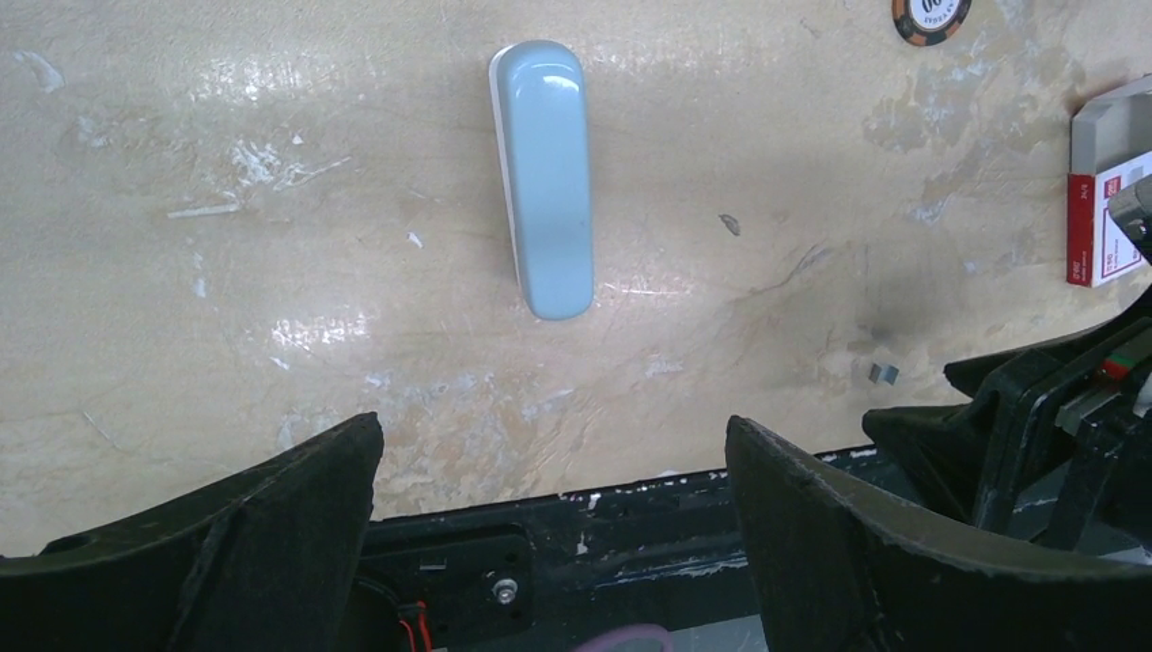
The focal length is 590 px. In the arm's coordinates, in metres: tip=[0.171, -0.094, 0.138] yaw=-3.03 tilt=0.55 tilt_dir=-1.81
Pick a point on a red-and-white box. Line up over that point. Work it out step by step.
Red-and-white box: at (1114, 118)
Going straight down, the gripper lands at: (505, 292)
Gap right in the image: about 0.316 m
Gap up in the image: about 0.081 m
Image right, in the arm's axes = (cos(yaw), sin(yaw)) = (cos(-3.03), sin(-3.03)) = (-0.994, -0.111)
Image up, in the arm's axes = (-sin(yaw), cos(yaw)) = (0.111, -0.994)
Move = gap right * image right + gap up * image up = 0.316 * (-0.994, -0.111) + 0.081 * (0.111, -0.994) = (-0.305, -0.116) m
Target = tip + move = (0.171, -0.094) + (-0.305, -0.116) = (-0.134, -0.210) m
Length of the move = sqrt((-0.305)^2 + (-0.116)^2) = 0.326 m
Lined up before moving (within 0.02 m)? 0.326 >= 0.02, so no
